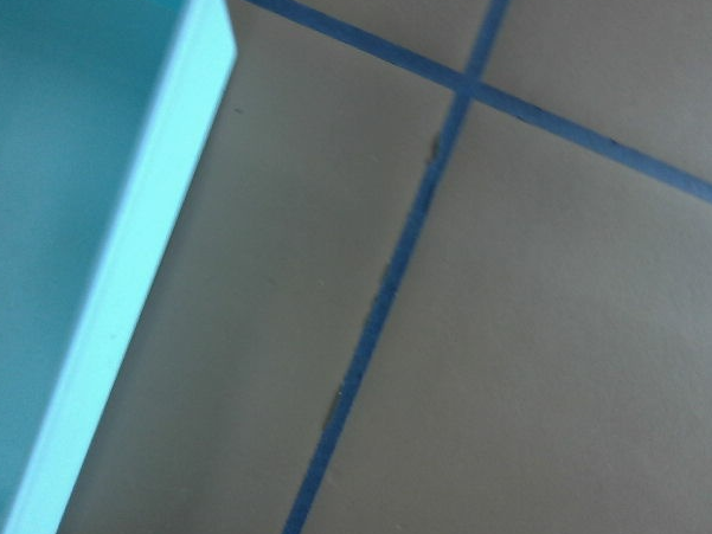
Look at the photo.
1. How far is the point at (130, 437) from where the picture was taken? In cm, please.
Looks like 30.7 cm.
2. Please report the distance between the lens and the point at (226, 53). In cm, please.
I'd estimate 27.4 cm.
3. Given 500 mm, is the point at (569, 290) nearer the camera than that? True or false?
true
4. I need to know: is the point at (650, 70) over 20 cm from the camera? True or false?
true
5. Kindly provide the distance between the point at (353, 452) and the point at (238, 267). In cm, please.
Around 12.4 cm, point to point.
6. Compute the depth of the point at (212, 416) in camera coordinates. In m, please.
I'd estimate 0.308 m.
